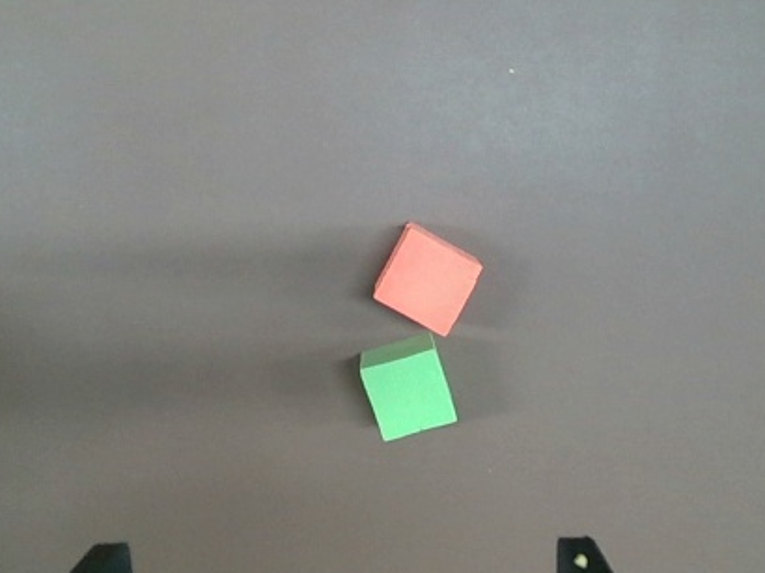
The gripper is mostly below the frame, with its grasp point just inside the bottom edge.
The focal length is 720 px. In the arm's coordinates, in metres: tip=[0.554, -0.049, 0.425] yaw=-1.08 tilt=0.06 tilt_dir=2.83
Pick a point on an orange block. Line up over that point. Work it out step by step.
Orange block: pixel (430, 275)
Going straight down, the gripper lands at: (396, 289)
Offset right in the image ≈ 0.025 m
Offset up in the image ≈ 0.011 m
Image right, in the arm's axes = (cos(yaw), sin(yaw)) = (cos(-1.08), sin(-1.08)) = (0.471, -0.882)
Image up, in the arm's axes = (-sin(yaw), cos(yaw)) = (0.882, 0.471)
Move = offset right · image right + offset up · image up = 0.025 · (0.471, -0.882) + 0.011 · (0.882, 0.471) = (0.021, -0.017) m
Goal = tip + move = (0.554, -0.049) + (0.021, -0.017) = (0.575, -0.066) m
Distance to move = √(0.021² + (-0.017)²) = 0.027 m
Lined up before the move (within 0.02 m)? 0.027 ≥ 0.02, so no
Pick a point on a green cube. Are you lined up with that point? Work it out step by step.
Green cube: pixel (403, 377)
Going straight down, the gripper lands at: (396, 289)
Offset right in the image ≈ 0.005 m
Offset up in the image ≈ -0.067 m
Image right, in the arm's axes = (cos(yaw), sin(yaw)) = (cos(-1.08), sin(-1.08)) = (0.471, -0.882)
Image up, in the arm's axes = (-sin(yaw), cos(yaw)) = (0.882, 0.471)
Move = offset right · image right + offset up · image up = 0.005 · (0.471, -0.882) + (-0.067) · (0.882, 0.471) = (-0.057, -0.036) m
Goal = tip + move = (0.554, -0.049) + (-0.057, -0.036) = (0.497, -0.085) m
Distance to move = √((-0.057)² + (-0.036)²) = 0.067 m
Lined up (within 0.02 m)? 0.067 ≥ 0.02, so no
